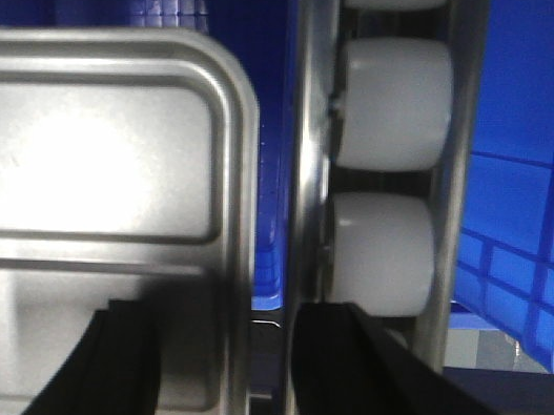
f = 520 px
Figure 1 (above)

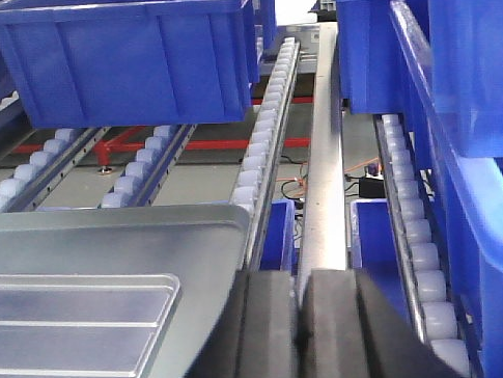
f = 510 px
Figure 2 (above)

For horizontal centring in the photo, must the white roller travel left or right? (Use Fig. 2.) left
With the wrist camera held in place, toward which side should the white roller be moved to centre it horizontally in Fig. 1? left
